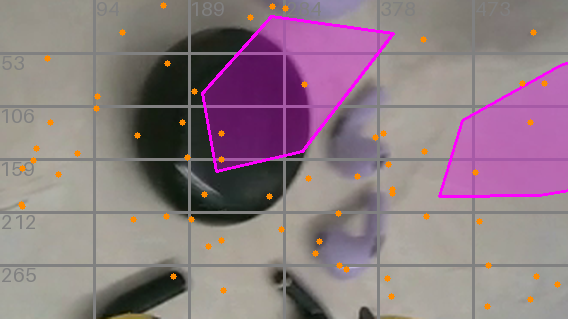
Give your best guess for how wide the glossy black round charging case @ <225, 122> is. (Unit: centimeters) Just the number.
4.7
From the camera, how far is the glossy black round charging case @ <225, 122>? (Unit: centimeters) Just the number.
16.0
